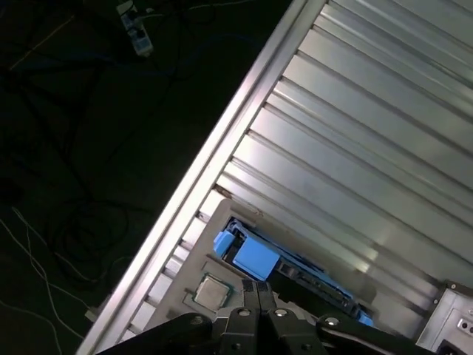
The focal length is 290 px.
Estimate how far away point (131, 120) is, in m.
1.18
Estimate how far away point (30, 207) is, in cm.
117.2
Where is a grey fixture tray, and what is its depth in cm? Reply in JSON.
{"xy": [185, 266], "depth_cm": 34.6}
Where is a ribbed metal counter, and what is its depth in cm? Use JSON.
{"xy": [355, 133], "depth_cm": 36.3}
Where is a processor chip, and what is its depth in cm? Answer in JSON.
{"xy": [211, 293], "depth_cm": 33.3}
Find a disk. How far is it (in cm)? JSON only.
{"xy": [251, 256], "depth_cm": 19.9}
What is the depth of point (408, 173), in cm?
36.1
